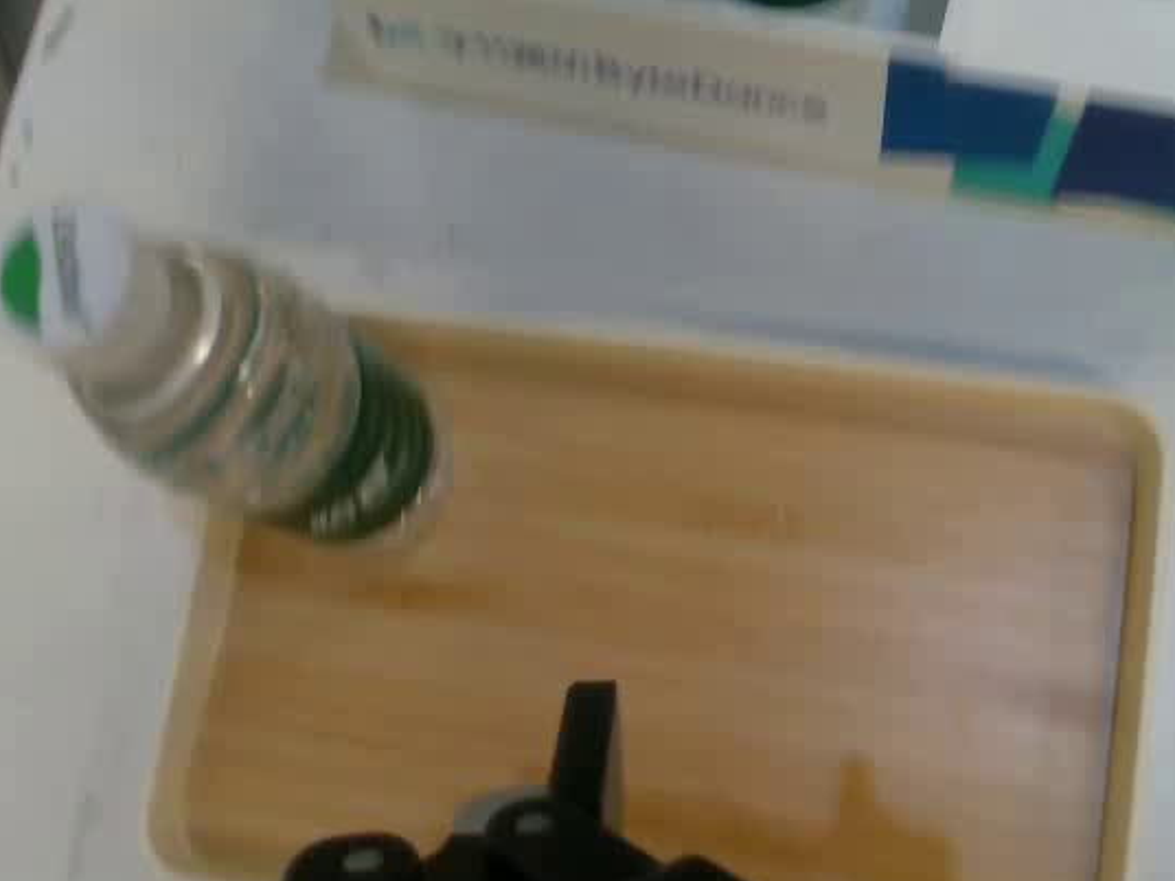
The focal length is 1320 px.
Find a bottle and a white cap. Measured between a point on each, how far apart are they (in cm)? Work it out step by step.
Bottle: at (209, 367), depth ≈ 29.3 cm
White cap: at (86, 288), depth ≈ 26.3 cm
Gap in the image plane ≈ 1.8 cm
Depth gap = 29.3 - 26.3 = 3.0 cm
Total distance = sqrt(gap in the image plane^2 + depth gap^2) = sqrt(1.8^2 + 3.0^2) = 3.5 cm
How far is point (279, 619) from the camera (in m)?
0.444
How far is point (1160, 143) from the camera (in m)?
0.378
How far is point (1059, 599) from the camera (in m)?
0.412
